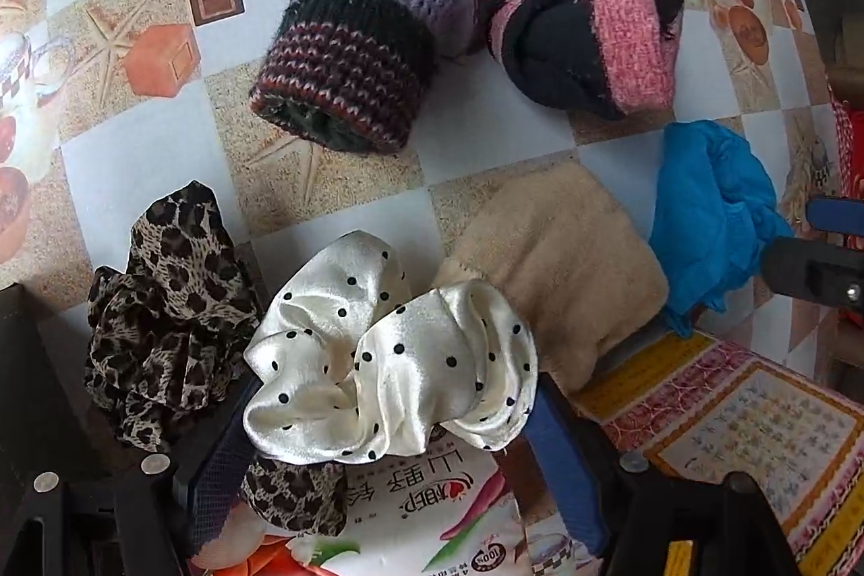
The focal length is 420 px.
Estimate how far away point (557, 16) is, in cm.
10.6
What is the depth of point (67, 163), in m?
0.121
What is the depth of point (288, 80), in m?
0.085
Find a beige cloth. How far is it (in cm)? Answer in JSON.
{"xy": [556, 242], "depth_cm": 13.3}
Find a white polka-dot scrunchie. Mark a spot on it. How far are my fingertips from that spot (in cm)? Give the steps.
Where the fingertips would meet: pixel (393, 380), depth ≈ 13.1 cm
White polka-dot scrunchie: pixel (361, 367), depth ≈ 9.5 cm
Forward = object depth − fingertip depth = 9.5 − 13.1 = -3.6 cm
Right of the fingertips ≈ -0.7 cm
Down from the fingertips ≈ -1.3 cm
Straight-line distance = √(forward² + right² + down²) = √((-3.6)² + (-0.7)² + (-1.3)²) = 3.9 cm
